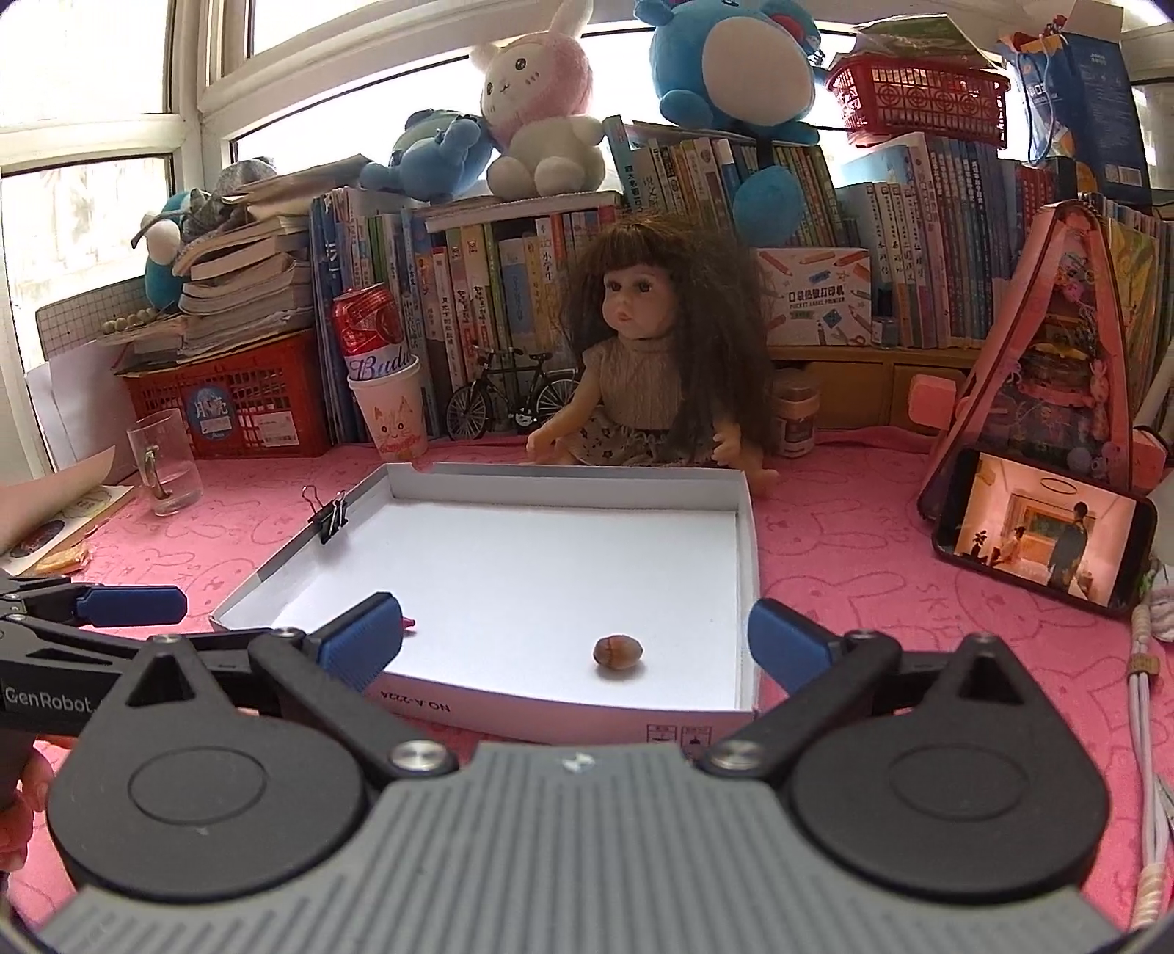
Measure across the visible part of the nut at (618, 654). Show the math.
Real size ≈ 2.5 cm
Edges: (593, 654), (643, 654)
Size in pixels = 643 - 593 = 50 px
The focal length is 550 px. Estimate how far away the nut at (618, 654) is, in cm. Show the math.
Depth = focal length * real size / size in pixels = 550 * 2.5 / 50 = 27.5 cm
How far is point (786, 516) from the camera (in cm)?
39.5
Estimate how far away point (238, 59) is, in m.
0.618
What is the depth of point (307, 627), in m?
0.306
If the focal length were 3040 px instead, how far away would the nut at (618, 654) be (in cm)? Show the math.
Depth = focal length * real size / size in pixels = 3040 * 2.5 / 50 = 152.0 cm
